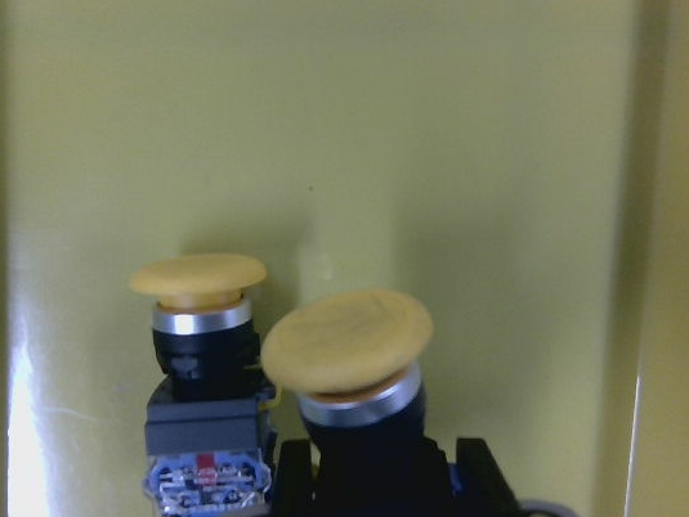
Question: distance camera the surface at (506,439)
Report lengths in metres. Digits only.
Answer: 0.206

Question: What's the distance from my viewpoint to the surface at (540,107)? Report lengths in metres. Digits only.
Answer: 0.195

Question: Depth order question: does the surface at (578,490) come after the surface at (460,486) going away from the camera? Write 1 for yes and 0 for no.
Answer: 1

